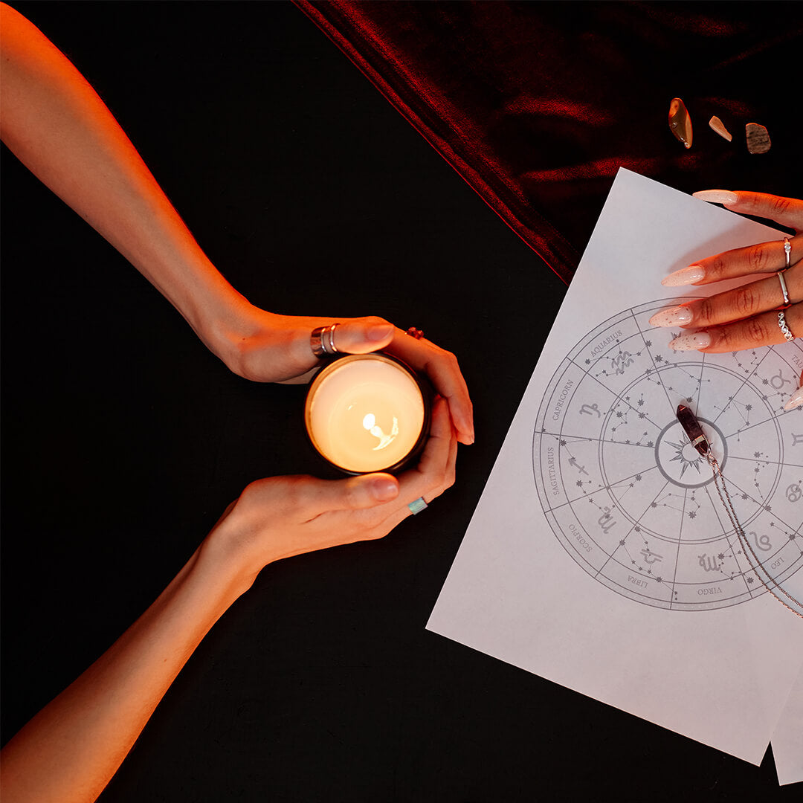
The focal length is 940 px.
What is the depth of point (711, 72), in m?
0.591
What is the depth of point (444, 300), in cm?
59.6
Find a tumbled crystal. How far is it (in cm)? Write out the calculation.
Position in the image: (680, 122)
Endpoints: (673, 98), (686, 147)
Size in the image = √((686 - 673)² + (147 - 98)²) = 51 px
Physical size ≈ 3.2 cm
Distance = focal length × physical size / size in the image = 940 × 3.2 / 51 = 59.0 cm
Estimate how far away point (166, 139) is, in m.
0.607
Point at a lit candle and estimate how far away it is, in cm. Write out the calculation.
Position in the image: (365, 413)
Endpoints: (308, 400), (424, 425)
Size in the image = √((424 - 308)² + (425 - 400)²) = 119 px
Physical size ≈ 6.8 cm
Distance = focal length × physical size / size in the image = 940 × 6.8 / 119 = 53.7 cm
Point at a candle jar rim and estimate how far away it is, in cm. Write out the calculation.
Position in the image: (424, 399)
Endpoints: (313, 378), (427, 434)
Size in the image = √((427 - 313)² + (434 - 378)²) = 127 px
Physical size ≈ 7.1 cm
Distance = focal length × physical size / size in the image = 940 × 7.1 / 127 = 52.6 cm
